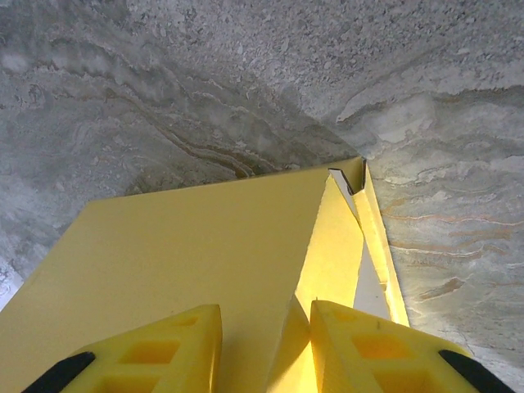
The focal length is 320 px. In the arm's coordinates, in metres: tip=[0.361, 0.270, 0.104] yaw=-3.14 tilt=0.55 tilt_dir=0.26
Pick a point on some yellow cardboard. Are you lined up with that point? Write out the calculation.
Yellow cardboard: pixel (263, 246)
Spot straight below the gripper: (266, 317)
Error right in the picture ≈ -0.014 m
Error up in the picture ≈ 0.005 m
Picture right, in the arm's axes = (cos(yaw), sin(yaw)) = (cos(-3.14), sin(-3.14)) = (-1.000, -0.002)
Picture up, in the arm's axes = (-sin(yaw), cos(yaw)) = (0.002, -1.000)
Move = error right × picture right + error up × picture up = -0.014 × (-1.000, -0.002) + 0.005 × (0.002, -1.000) = (0.014, -0.005) m
Target = tip + move = (0.361, 0.270) + (0.014, -0.005) = (0.375, 0.265) m
Distance to move = √(0.014² + (-0.005)²) = 0.015 m
Lined up (within 0.02 m)? 0.015 < 0.02, so yes
